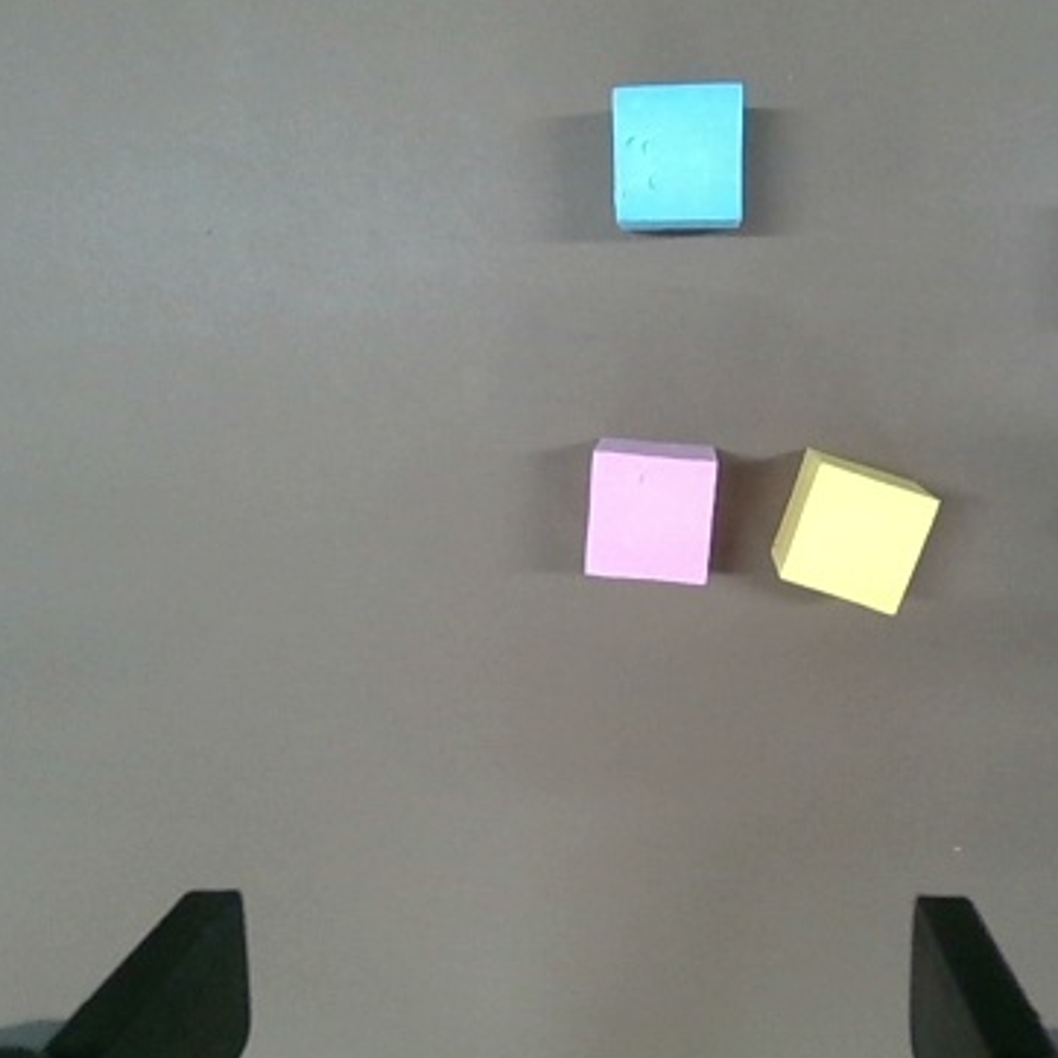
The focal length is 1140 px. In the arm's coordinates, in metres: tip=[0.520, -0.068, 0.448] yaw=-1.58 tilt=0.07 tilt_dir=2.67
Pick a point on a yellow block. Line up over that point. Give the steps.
Yellow block: pixel (857, 521)
Spot straight below the gripper: (654, 536)
Gap right in the image ≈ 0.099 m
Gap up in the image ≈ 0.006 m
Image right, in the arm's axes = (cos(yaw), sin(yaw)) = (cos(-1.58), sin(-1.58)) = (-0.009, -1.000)
Image up, in the arm's axes = (-sin(yaw), cos(yaw)) = (1.000, -0.009)
Move = gap right × image right + gap up × image up = 0.099 × (-0.009, -1.000) + 0.006 × (1.000, -0.009) = (0.005, -0.099) m
Goal = tip + move = (0.520, -0.068) + (0.005, -0.099) = (0.525, -0.167) m
Length of the move = √(0.005² + (-0.099)²) = 0.099 m
Lined up already (within 0.02 m)? 0.099 ≥ 0.02, so no
